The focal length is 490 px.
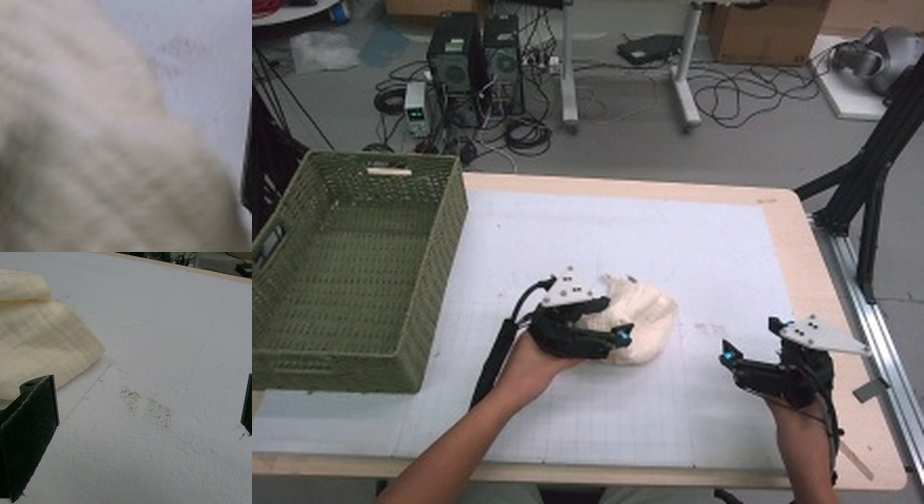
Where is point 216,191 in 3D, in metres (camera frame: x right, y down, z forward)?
(0.017, 0.012, 0.097)

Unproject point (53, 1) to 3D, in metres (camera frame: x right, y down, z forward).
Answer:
(-0.022, -0.038, 0.148)

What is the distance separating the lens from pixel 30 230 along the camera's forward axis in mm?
92

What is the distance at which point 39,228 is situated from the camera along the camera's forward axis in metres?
0.091

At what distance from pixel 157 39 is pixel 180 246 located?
214 mm

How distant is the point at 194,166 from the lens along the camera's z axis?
96 millimetres

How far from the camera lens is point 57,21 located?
137 millimetres

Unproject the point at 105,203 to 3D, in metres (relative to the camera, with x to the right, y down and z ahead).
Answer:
(-0.004, 0.014, 0.091)

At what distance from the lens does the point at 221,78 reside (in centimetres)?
28.1

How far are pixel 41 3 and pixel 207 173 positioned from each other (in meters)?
0.079

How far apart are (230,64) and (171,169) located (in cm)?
20.9

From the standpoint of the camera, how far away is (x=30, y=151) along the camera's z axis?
0.098 metres

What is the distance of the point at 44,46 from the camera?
0.413 feet

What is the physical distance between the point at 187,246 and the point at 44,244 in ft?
0.086

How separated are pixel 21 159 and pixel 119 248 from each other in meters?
0.027

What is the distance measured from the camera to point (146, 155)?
0.309ft

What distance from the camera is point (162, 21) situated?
12.10 inches
